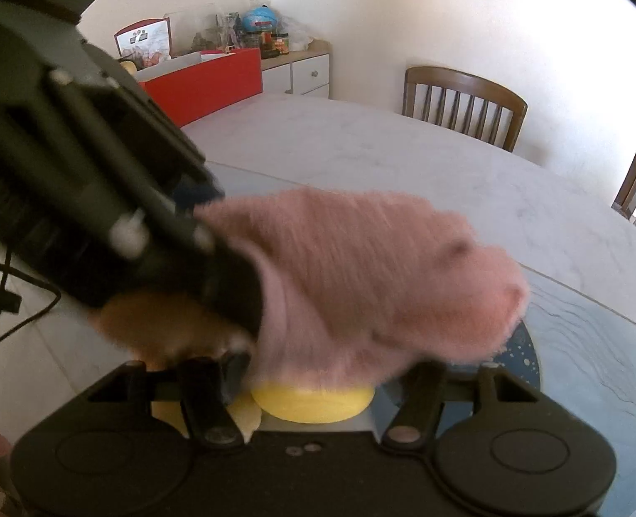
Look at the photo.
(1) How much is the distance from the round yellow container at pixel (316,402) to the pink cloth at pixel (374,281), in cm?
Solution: 7.2 cm.
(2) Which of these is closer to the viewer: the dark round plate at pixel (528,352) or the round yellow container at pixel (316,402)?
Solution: The round yellow container.
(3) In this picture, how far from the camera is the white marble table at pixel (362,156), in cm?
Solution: 38.2 cm.
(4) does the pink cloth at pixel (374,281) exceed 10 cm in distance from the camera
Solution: Nope.
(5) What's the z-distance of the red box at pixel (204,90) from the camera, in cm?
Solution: 48.6 cm.
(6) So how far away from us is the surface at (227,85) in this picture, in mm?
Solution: 528 mm.
